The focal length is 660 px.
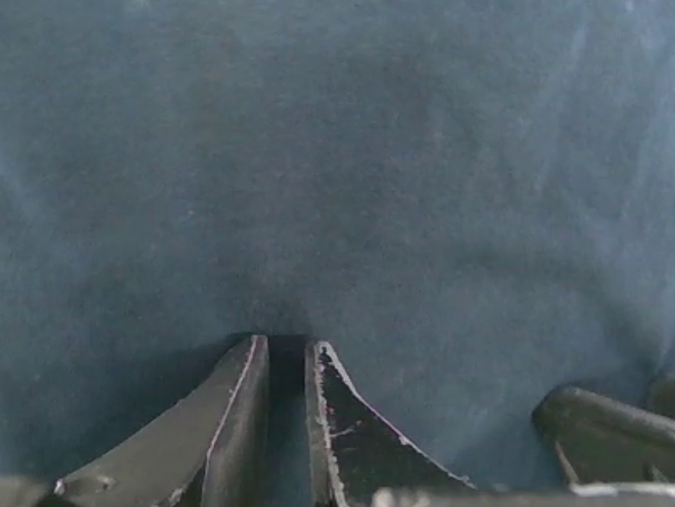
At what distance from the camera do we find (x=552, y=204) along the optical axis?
164 millimetres

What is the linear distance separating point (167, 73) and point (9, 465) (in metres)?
0.08

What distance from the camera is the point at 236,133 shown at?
0.427 feet

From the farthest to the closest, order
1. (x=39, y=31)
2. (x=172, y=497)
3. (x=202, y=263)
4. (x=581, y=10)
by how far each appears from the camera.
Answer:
1. (x=581, y=10)
2. (x=202, y=263)
3. (x=39, y=31)
4. (x=172, y=497)

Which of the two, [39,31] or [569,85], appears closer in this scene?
[39,31]

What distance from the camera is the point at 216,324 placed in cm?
13.7

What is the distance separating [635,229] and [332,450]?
0.13 meters

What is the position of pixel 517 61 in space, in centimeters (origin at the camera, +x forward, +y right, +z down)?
(15.0, 4.1, -4.4)

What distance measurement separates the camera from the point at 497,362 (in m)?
0.17

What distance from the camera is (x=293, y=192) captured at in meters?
0.14

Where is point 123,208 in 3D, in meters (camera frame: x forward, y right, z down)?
(0.124, -0.041, -0.009)

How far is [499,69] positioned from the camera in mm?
148

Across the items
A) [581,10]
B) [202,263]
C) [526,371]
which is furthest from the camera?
[526,371]

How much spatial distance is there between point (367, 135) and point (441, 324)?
5.0 centimetres

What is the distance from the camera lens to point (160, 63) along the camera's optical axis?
12.1 centimetres

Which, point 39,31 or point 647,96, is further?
point 647,96

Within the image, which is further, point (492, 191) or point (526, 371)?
point (526, 371)

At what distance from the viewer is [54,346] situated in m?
0.12

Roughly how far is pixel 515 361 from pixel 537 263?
2.7cm

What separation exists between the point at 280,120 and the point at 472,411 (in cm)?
9.1

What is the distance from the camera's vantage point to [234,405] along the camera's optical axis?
4.25 inches

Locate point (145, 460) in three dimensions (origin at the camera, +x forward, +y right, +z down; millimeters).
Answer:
(81, -24, 26)
